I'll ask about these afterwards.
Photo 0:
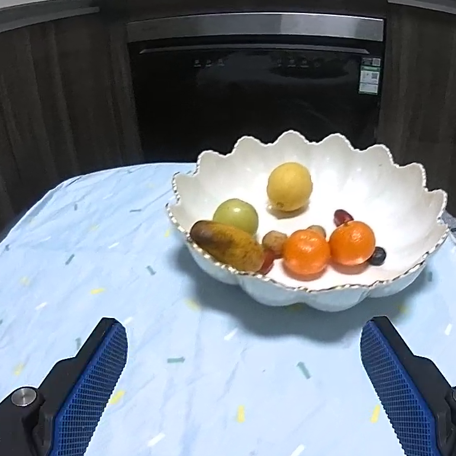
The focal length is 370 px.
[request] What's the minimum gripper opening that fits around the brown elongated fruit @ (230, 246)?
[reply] Approximately 32 mm
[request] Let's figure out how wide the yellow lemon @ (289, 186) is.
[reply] Approximately 53 mm
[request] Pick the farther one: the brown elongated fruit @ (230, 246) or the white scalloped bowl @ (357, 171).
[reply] The white scalloped bowl
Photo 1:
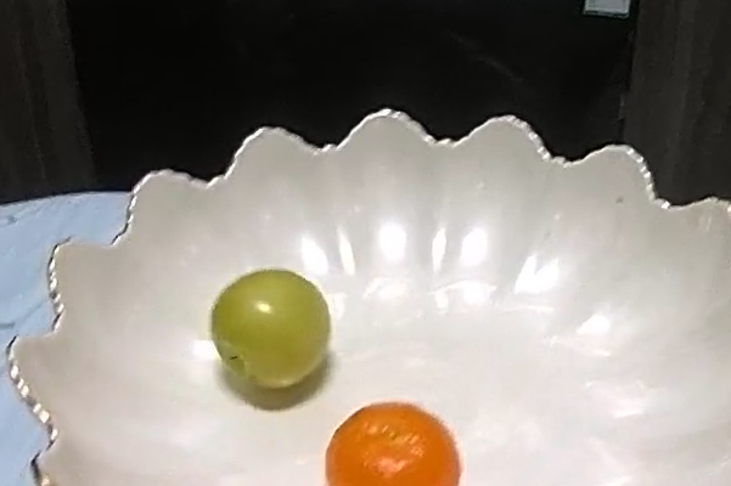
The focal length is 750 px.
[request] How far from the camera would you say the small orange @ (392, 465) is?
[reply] Approximately 231 mm
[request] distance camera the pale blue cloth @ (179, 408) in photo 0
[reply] Approximately 238 mm
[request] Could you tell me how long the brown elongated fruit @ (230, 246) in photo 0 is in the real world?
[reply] Approximately 70 mm
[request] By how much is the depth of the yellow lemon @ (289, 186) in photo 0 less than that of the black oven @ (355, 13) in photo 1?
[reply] 277 mm
